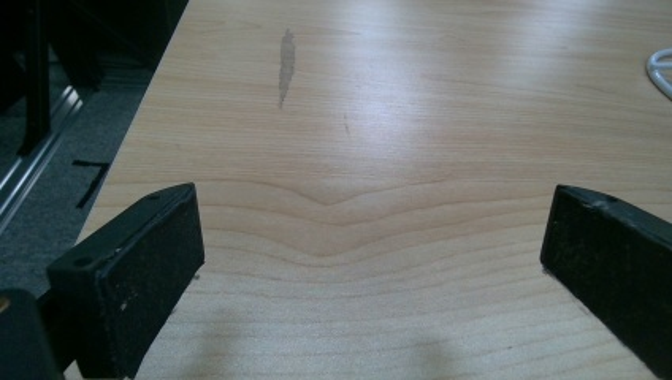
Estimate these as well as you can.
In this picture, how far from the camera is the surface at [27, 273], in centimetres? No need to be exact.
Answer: 81 cm
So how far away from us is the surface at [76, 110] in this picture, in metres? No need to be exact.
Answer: 1.18 m
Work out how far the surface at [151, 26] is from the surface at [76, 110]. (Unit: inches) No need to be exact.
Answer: 15 in
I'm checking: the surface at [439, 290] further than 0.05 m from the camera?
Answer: yep
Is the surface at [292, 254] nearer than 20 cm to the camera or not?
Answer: yep
